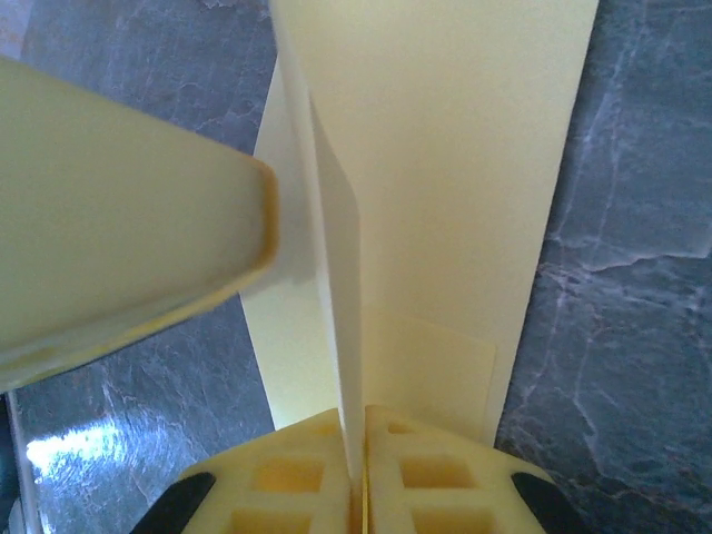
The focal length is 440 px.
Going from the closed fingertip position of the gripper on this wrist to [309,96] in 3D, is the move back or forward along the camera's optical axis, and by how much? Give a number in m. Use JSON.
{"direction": "forward", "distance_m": 0.028}

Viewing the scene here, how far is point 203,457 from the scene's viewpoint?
5.66 inches

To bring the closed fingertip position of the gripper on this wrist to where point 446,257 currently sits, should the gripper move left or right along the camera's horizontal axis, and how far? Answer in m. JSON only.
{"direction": "right", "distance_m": 0.018}

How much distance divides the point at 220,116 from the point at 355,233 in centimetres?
8.6

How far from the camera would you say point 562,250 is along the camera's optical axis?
0.254 ft

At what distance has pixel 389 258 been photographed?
10.0cm

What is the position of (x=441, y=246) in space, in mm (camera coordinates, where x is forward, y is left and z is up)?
(92, -17, 4)

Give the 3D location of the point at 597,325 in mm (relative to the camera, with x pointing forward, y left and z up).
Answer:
(72, -40, -10)

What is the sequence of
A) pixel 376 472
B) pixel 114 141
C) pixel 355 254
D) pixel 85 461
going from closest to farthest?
pixel 114 141
pixel 376 472
pixel 355 254
pixel 85 461

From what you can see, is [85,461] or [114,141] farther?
[85,461]

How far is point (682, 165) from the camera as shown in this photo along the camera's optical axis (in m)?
0.067

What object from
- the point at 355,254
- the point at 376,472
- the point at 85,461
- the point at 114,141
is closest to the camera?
the point at 114,141

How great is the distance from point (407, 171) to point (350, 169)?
18 mm

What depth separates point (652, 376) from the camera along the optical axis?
0.067 m

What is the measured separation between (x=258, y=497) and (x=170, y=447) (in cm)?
12.0

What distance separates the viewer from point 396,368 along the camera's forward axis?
3.79 inches

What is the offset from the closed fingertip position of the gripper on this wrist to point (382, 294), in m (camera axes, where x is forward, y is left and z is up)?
(0.007, -0.005, 0.028)

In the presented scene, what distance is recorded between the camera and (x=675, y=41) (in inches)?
2.73

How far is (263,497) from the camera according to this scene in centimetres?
5.8

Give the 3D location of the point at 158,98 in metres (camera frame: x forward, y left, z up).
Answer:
(0.197, 0.092, 0.075)

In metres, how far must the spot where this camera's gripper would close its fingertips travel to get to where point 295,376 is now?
0.031

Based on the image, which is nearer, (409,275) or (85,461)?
(409,275)

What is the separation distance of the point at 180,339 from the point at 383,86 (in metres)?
0.115

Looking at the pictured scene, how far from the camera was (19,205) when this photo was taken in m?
0.040

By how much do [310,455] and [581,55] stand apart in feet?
0.275

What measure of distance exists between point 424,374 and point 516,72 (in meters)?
0.063
